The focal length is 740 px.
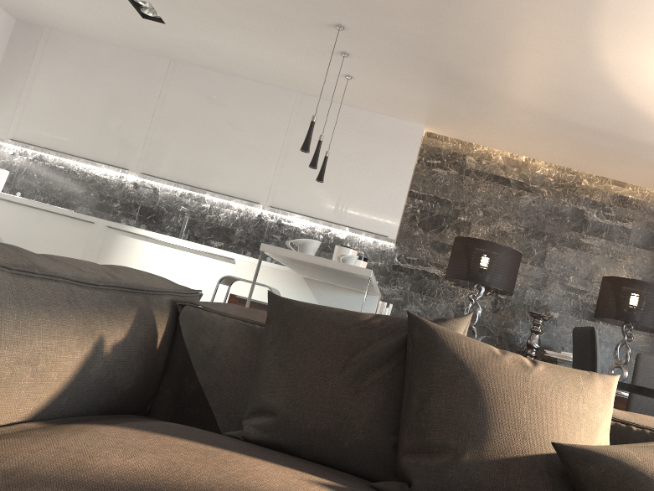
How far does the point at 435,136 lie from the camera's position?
262 inches

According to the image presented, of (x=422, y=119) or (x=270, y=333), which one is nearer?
(x=270, y=333)

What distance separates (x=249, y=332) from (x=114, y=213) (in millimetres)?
5325

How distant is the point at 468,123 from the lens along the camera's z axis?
591 centimetres

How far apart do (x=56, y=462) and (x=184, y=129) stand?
5.60m

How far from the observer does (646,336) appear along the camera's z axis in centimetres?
627

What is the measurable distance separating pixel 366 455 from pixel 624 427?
57 centimetres

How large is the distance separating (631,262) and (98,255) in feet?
14.8

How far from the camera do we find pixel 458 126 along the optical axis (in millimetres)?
6076

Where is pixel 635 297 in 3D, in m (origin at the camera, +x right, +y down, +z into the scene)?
(2.49, 0.43, 5.73)

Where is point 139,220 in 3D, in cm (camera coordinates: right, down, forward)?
(-164, -22, 677)

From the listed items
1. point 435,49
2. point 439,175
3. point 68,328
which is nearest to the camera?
point 68,328

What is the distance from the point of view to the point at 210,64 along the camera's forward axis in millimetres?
6356

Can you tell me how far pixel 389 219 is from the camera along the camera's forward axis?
6243mm

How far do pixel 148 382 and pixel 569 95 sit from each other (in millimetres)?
3807

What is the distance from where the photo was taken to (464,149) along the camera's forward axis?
21.7 feet

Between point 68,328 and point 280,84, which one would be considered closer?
point 68,328

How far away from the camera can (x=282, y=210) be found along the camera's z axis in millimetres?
6334

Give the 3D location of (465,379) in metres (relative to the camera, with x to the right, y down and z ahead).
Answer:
(0.27, 0.26, 1.43)

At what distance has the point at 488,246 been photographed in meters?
5.88

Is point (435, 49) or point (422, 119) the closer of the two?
point (435, 49)

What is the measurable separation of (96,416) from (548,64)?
360 centimetres

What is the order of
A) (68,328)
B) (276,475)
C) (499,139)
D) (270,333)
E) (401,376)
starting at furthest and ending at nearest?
(499,139) > (270,333) > (401,376) > (68,328) > (276,475)
